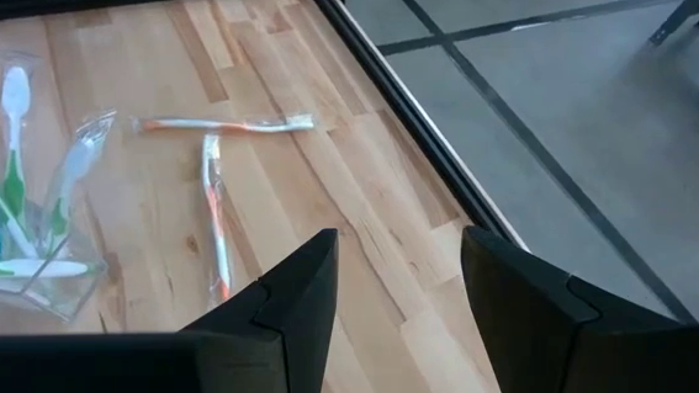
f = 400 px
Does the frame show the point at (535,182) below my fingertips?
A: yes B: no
B: no
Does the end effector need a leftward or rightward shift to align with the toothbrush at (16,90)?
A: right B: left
B: left
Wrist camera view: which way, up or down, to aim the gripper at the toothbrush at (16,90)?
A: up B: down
A: up
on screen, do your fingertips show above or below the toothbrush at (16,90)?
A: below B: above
A: below
